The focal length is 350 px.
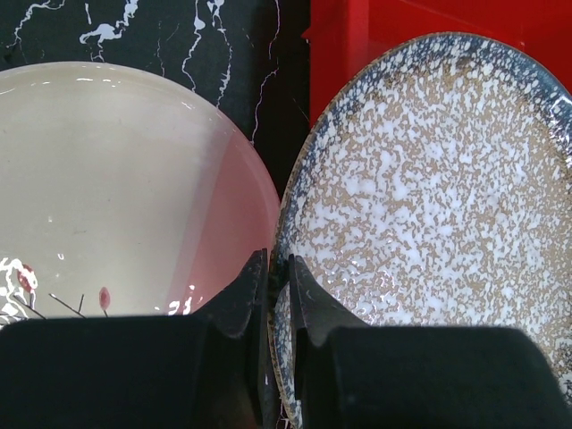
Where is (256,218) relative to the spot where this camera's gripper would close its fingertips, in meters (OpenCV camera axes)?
(-0.019, -0.019, 0.087)

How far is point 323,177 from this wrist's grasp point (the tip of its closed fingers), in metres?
0.043

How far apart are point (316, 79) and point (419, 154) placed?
3.69 inches

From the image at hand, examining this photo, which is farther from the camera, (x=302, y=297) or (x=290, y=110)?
(x=290, y=110)

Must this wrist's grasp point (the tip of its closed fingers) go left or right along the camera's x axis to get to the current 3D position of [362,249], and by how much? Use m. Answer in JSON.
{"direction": "right", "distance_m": 0.039}

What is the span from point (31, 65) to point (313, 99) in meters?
0.167

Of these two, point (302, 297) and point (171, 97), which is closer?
point (302, 297)

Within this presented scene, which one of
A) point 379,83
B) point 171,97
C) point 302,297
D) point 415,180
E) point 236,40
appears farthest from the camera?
point 236,40

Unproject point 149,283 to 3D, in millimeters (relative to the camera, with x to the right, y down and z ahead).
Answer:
(-85, 41, 214)

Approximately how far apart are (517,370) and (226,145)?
0.696ft

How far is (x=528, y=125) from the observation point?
0.734 feet

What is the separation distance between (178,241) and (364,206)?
0.391ft

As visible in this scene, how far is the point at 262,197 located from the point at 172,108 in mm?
79

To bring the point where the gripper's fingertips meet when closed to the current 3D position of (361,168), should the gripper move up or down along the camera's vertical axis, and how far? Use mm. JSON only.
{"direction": "up", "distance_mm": 43}

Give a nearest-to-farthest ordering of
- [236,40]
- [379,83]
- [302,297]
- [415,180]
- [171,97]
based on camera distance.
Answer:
[302,297]
[379,83]
[415,180]
[171,97]
[236,40]

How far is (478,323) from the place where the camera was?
215 mm

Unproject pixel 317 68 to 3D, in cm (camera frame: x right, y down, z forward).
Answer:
(2.1, -10.1, 23.5)

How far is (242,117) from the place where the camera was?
238 mm

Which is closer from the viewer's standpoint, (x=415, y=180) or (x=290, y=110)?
(x=415, y=180)

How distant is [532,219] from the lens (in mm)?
235

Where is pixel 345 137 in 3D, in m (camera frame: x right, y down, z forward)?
(0.027, -0.037, 0.161)

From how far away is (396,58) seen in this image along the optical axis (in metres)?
0.163

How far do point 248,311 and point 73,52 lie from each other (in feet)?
0.639

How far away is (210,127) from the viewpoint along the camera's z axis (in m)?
0.221

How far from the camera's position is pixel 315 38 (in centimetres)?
23.9

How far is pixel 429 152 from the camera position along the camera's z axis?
0.190m

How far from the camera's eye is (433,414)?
1.14 inches
